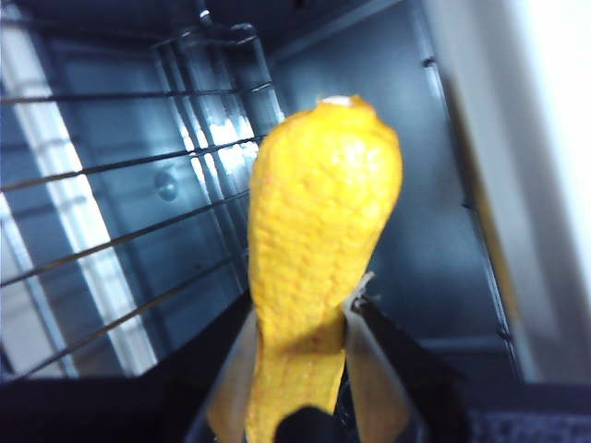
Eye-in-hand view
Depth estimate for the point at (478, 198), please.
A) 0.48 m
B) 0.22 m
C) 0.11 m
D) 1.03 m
C
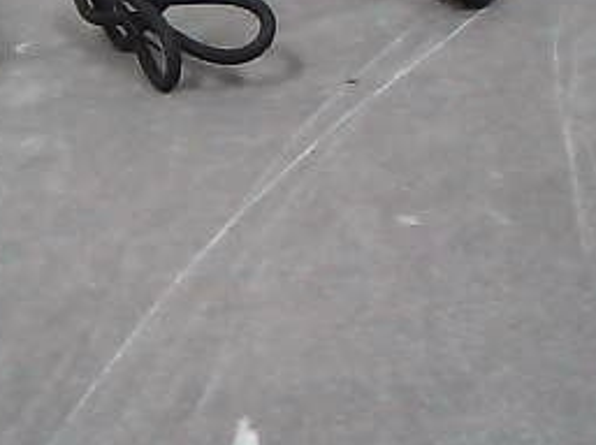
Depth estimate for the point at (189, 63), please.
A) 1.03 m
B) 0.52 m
B
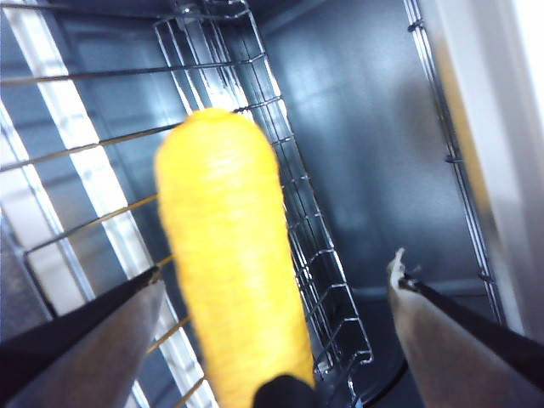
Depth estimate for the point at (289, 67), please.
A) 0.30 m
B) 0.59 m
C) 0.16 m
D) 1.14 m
A
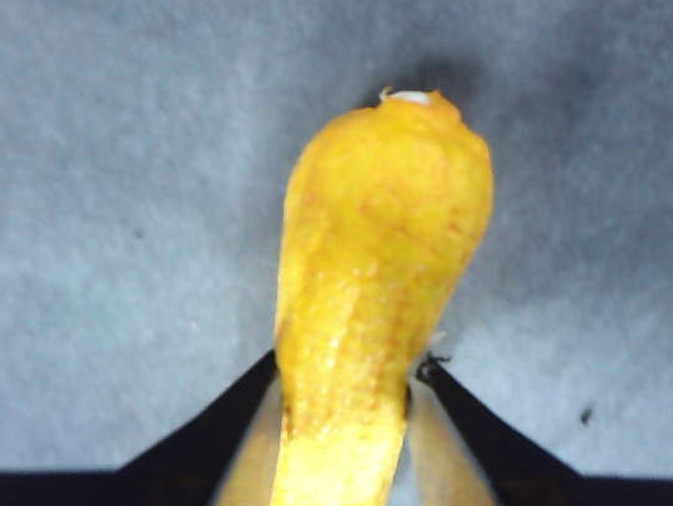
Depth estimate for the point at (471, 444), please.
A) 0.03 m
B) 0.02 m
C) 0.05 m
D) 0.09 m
D
